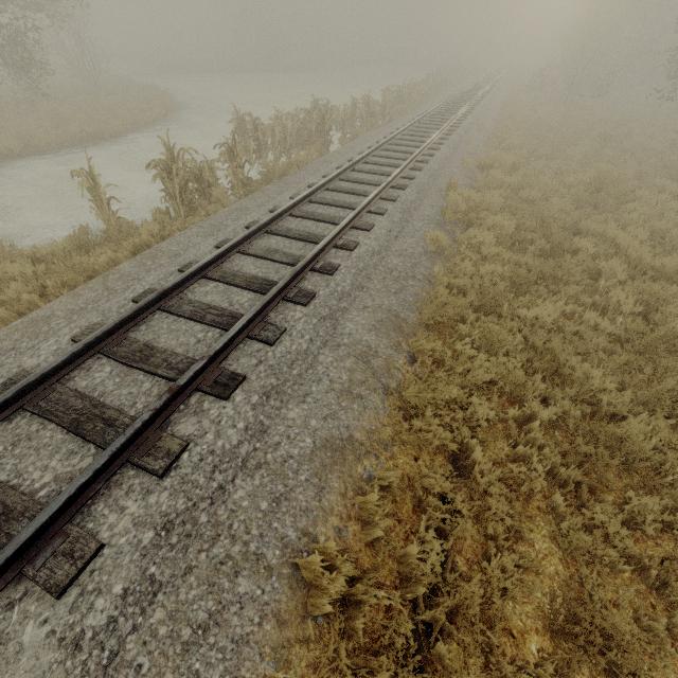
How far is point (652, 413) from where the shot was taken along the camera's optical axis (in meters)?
4.22

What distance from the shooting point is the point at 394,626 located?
9.36ft

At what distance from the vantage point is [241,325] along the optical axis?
4.50 m

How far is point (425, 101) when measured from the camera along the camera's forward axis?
80.6 feet

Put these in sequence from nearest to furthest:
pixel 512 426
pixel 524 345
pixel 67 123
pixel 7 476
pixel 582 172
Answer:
pixel 7 476, pixel 512 426, pixel 524 345, pixel 582 172, pixel 67 123

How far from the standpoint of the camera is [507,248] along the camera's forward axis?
26.3ft

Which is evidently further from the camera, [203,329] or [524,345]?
[524,345]

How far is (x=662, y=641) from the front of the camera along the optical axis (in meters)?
2.83

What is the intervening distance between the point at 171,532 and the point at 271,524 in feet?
2.76

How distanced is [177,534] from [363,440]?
197 centimetres

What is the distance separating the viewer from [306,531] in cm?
304

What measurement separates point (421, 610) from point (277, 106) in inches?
1213

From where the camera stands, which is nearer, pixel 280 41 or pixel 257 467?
pixel 257 467

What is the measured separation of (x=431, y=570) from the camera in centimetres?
328

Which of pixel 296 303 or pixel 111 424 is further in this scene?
pixel 296 303

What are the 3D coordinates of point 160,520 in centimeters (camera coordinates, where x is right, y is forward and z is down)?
(-154, 292, 156)

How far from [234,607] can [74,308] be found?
5.02 metres

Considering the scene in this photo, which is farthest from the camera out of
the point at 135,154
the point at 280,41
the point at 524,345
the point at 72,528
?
the point at 280,41

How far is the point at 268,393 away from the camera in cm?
402

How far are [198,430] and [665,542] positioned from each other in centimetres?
498

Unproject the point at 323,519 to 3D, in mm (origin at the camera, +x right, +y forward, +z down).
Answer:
(-143, 3152, 1680)
